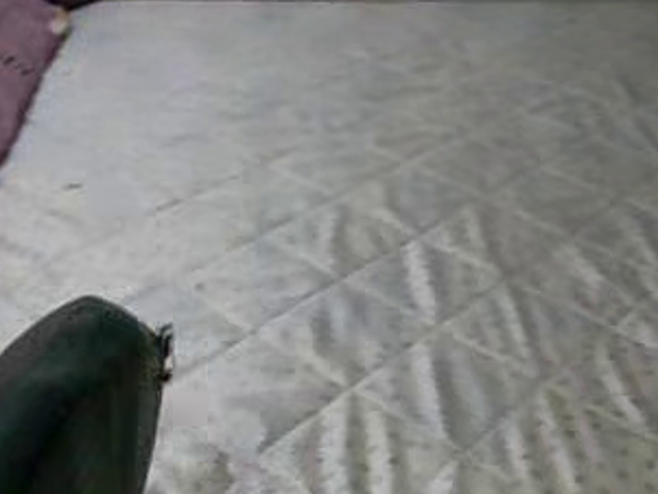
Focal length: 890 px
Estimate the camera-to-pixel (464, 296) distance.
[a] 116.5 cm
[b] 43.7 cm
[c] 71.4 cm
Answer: c
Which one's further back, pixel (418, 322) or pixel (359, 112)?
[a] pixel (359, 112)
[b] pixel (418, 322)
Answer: a
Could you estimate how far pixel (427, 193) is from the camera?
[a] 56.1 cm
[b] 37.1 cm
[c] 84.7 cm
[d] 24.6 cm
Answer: c
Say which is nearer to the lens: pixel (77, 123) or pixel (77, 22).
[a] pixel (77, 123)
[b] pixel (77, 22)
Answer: a
